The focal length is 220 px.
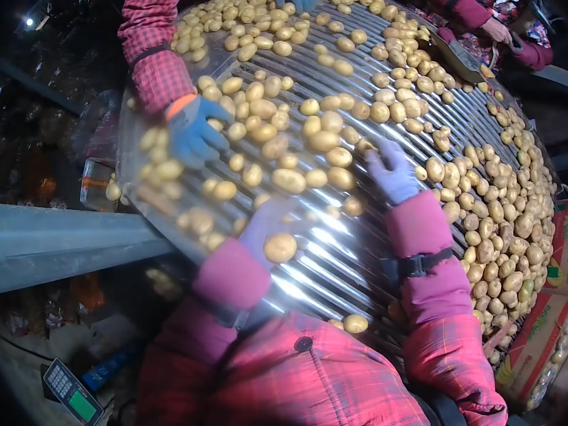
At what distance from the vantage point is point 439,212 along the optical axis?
252 mm

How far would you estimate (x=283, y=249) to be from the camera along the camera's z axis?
324mm

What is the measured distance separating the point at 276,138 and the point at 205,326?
1.106 ft

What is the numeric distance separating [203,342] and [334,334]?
17.5 cm

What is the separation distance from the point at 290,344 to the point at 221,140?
1.182ft

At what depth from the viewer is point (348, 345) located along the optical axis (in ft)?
0.645

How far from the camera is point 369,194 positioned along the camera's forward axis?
1.342 ft

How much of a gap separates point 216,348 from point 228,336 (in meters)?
0.028

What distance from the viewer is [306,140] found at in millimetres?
406

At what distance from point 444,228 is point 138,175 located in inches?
22.50

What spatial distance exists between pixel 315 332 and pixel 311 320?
0.026m

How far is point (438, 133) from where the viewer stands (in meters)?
0.391

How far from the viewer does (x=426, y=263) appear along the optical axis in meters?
0.258

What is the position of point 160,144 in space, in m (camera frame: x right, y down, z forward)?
(-0.276, -0.152, 0.412)

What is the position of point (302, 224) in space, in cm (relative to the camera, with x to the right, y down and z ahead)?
(3.4, 2.2, 40.6)

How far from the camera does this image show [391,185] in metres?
0.288

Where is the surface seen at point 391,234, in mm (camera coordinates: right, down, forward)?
(161, 33, 301)

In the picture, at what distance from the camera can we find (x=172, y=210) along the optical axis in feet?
1.283
